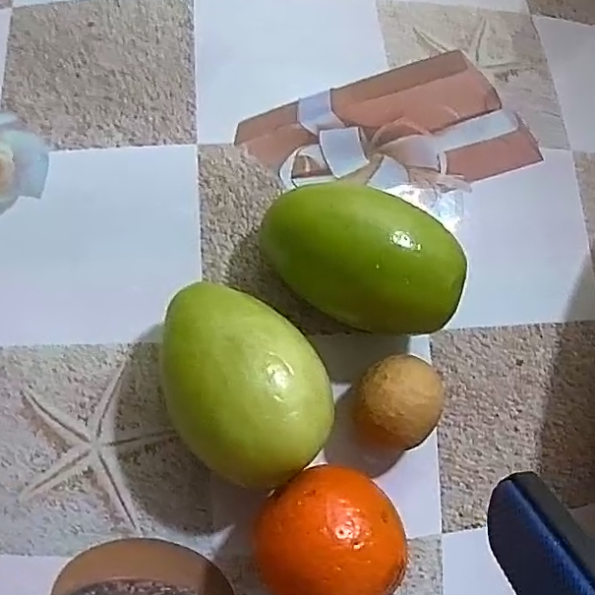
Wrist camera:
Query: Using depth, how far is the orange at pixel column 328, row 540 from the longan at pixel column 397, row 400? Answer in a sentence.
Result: I get 40 mm.
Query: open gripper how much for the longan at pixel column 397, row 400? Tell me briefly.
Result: Best guess: 24 mm.
